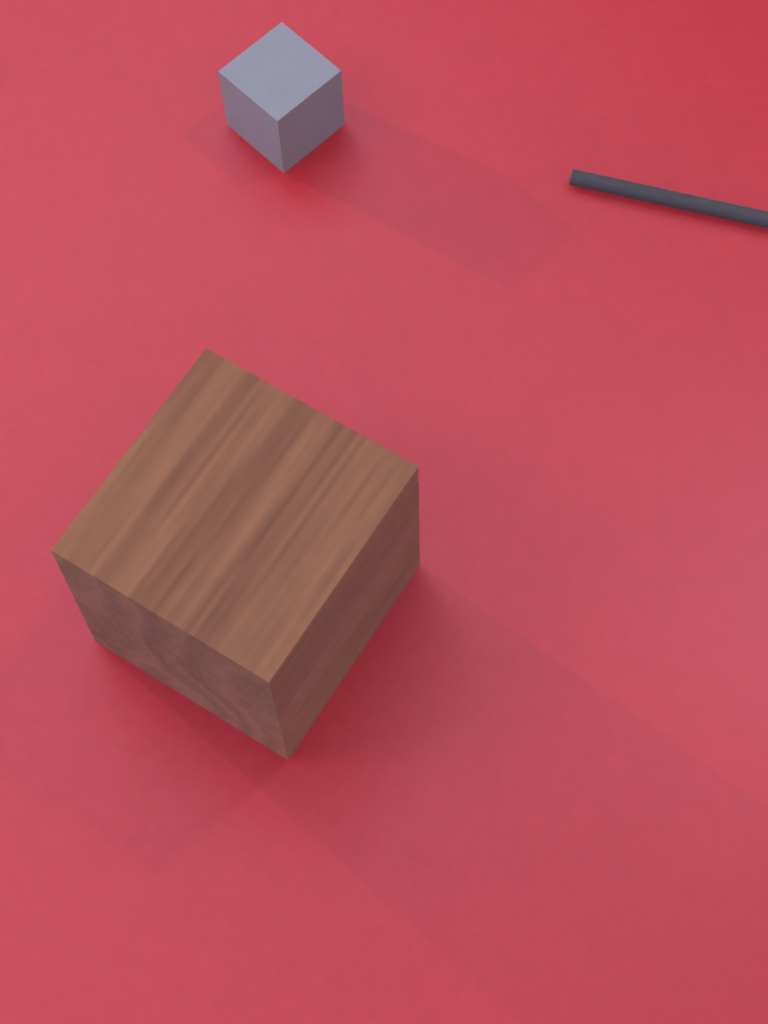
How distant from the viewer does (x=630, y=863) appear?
0.417 meters

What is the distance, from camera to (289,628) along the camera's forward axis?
15.05 inches

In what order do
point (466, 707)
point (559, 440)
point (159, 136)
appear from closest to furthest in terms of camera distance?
point (466, 707)
point (559, 440)
point (159, 136)

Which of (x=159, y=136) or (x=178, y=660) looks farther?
(x=159, y=136)

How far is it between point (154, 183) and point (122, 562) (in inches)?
5.92

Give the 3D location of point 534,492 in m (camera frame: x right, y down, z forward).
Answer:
(0.038, -0.005, 0.457)

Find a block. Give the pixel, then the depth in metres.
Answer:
[245,550], 0.390 metres

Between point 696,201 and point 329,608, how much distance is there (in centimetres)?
17.3

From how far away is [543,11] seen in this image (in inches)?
20.52

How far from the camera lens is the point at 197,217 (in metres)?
0.494

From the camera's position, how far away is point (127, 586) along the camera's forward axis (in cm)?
38.7

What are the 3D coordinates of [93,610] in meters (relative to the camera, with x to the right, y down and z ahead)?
(-0.068, 0.023, 0.416)

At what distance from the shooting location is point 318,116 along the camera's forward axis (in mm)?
492

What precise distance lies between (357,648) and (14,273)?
0.481 ft

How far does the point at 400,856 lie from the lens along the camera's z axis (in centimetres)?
41.9

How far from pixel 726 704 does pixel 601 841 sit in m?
0.046

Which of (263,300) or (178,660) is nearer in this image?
(178,660)

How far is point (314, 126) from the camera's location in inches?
19.47
